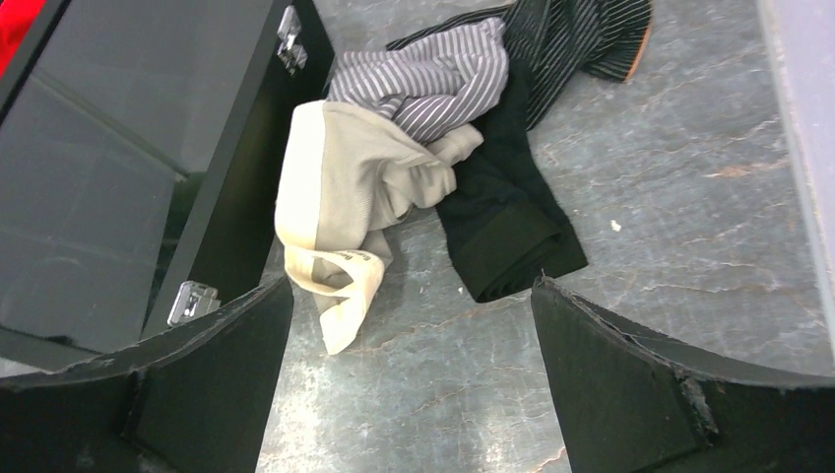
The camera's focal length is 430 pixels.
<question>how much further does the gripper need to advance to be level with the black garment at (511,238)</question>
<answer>4.8 in.</answer>
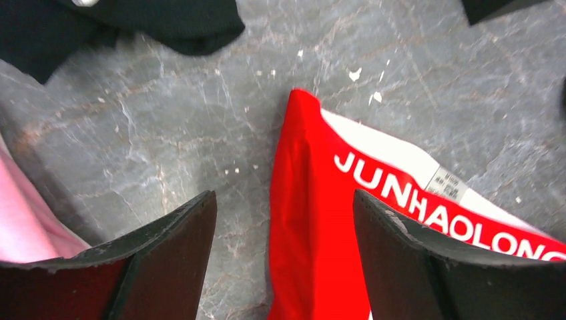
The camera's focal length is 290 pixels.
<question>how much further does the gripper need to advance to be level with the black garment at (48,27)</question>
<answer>2.8 in.</answer>
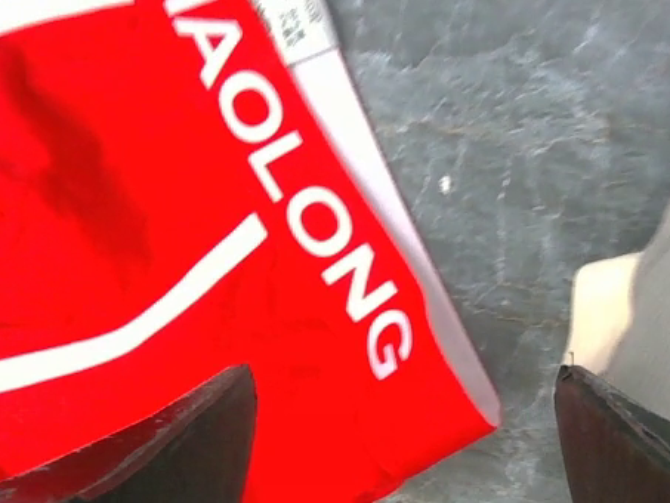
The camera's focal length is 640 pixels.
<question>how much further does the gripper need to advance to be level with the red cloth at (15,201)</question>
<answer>3.0 in.</answer>
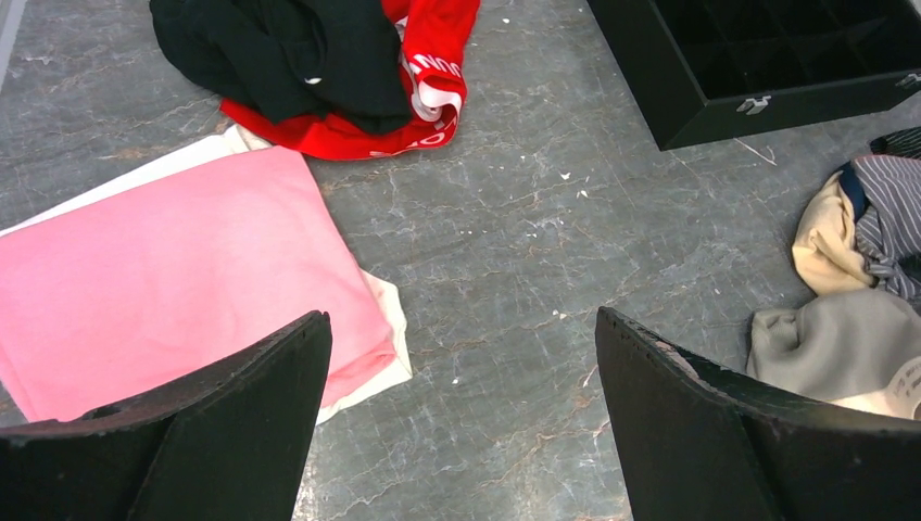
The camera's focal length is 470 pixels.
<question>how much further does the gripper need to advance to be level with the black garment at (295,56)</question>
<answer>12.0 in.</answer>
